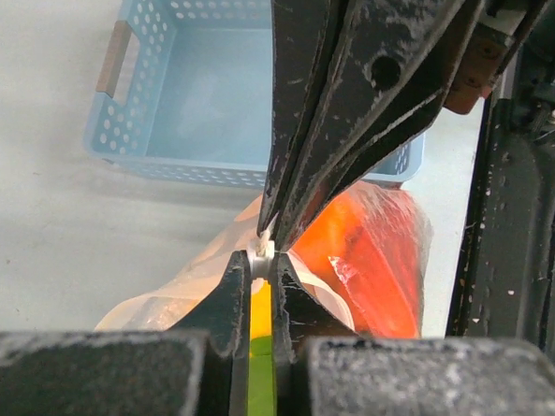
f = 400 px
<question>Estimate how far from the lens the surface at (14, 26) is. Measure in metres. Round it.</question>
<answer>0.54 metres.</answer>
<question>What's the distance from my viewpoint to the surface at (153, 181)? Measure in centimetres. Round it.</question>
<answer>44 centimetres.</answer>
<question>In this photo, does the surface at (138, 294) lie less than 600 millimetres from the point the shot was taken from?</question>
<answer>Yes.</answer>
